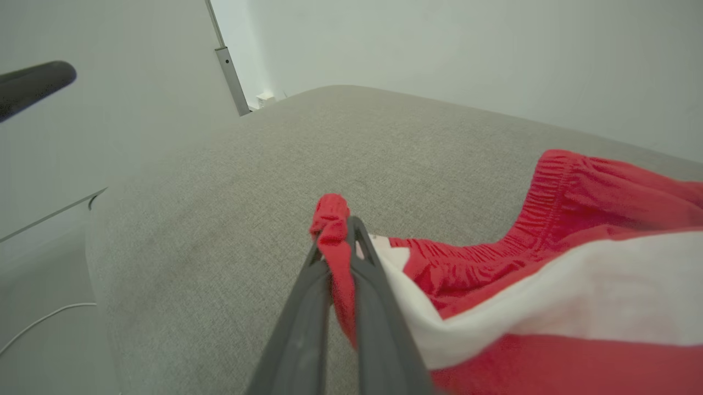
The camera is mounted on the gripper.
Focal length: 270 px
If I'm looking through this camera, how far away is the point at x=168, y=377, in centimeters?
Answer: Roughly 15.3cm.
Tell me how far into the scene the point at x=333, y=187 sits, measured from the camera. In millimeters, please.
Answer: It's 249mm away.
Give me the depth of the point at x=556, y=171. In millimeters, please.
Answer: 139mm or so.
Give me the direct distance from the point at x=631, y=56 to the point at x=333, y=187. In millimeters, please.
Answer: roughly 461mm
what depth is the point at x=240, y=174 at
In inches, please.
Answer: 12.1in, roughly.
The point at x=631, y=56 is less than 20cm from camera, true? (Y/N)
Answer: N.
